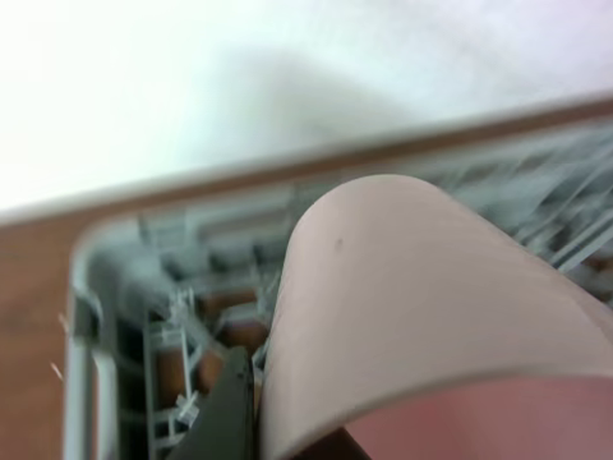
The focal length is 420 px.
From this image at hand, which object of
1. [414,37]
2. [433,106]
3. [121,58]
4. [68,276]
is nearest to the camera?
[121,58]

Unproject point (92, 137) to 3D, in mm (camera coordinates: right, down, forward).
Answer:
(-167, -72, 308)

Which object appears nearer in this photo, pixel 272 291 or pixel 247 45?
pixel 247 45

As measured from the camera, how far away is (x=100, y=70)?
26.5 centimetres

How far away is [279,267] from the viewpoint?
321 millimetres

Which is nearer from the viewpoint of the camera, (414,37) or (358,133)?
(414,37)

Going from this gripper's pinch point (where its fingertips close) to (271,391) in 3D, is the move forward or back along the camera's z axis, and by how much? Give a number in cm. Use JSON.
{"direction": "back", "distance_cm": 2.3}

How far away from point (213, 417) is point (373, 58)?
0.303 m

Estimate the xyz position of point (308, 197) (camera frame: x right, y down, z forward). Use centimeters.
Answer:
(0.1, -2.1, 26.6)

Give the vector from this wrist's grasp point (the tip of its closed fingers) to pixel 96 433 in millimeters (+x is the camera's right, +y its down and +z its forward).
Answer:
(-100, 71, 110)

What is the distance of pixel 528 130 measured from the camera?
40.7 centimetres

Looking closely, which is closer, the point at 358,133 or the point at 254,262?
the point at 254,262

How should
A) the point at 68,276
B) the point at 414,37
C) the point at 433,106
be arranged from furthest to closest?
the point at 433,106
the point at 68,276
the point at 414,37

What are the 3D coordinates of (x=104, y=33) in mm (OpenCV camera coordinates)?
(-126, -122, 246)

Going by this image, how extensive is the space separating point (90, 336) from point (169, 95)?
176 millimetres

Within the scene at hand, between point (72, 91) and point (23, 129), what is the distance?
0.053 metres

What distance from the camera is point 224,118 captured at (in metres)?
0.326

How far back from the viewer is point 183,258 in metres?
0.282

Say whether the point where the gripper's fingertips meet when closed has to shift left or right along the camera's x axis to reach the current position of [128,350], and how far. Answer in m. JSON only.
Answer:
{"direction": "left", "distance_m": 0.110}

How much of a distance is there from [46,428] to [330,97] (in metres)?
0.328

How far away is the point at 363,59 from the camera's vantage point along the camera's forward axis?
313 millimetres

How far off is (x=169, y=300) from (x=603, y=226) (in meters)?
0.341

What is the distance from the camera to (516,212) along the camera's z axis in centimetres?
33.2

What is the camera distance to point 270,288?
1.041 feet

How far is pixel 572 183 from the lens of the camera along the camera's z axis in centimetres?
32.2

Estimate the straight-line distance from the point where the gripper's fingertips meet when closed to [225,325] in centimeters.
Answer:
22.3

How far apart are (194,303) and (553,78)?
364mm
